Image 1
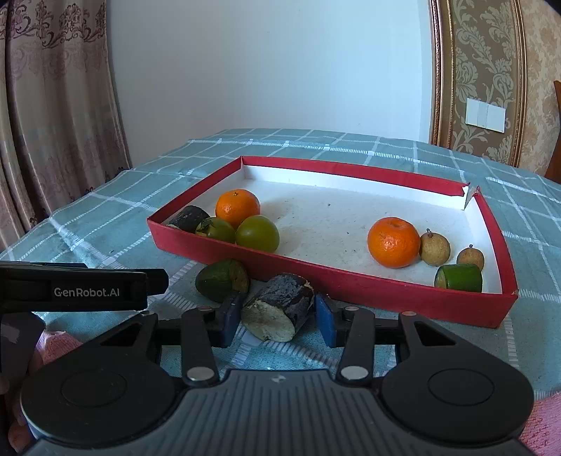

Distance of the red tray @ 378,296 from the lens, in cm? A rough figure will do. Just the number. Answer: 16
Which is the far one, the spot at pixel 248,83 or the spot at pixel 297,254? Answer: spot at pixel 248,83
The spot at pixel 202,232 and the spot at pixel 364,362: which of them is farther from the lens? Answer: spot at pixel 202,232
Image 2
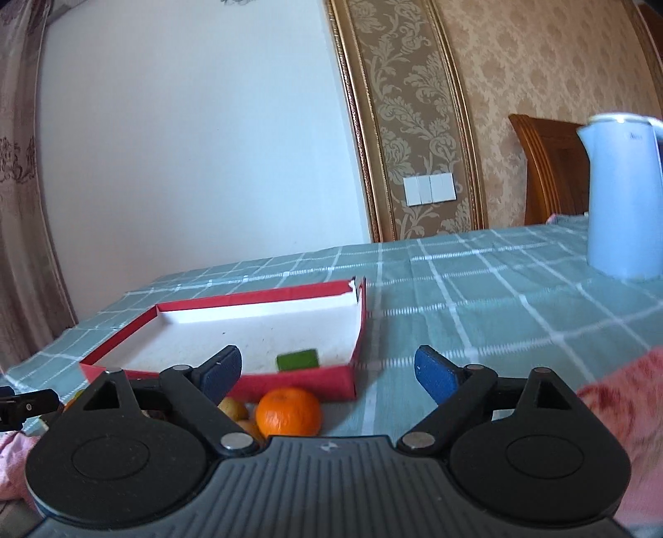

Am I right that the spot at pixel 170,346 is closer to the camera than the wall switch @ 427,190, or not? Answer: yes
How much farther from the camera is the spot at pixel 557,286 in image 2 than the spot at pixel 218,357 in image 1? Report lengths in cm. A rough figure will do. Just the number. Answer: 18
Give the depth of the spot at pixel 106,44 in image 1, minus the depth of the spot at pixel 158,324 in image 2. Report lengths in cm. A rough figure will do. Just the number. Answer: 28
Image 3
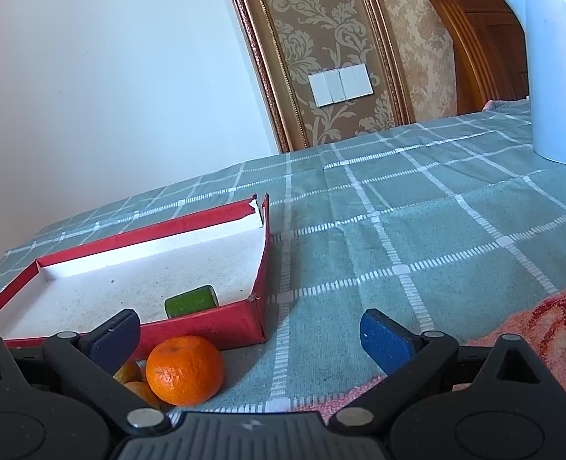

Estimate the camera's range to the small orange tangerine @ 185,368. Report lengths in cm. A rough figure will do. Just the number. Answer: 17
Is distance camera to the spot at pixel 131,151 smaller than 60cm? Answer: no
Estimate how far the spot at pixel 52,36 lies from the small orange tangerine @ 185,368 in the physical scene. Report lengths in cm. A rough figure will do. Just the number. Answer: 102
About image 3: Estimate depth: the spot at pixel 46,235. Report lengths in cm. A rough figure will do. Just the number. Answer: 67
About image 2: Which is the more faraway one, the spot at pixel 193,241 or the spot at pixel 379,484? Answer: spot at pixel 193,241
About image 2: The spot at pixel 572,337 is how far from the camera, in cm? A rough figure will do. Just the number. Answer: 22
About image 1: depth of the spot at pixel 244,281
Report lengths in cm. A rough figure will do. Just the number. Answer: 18
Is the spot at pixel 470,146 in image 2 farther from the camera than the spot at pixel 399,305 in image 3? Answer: yes
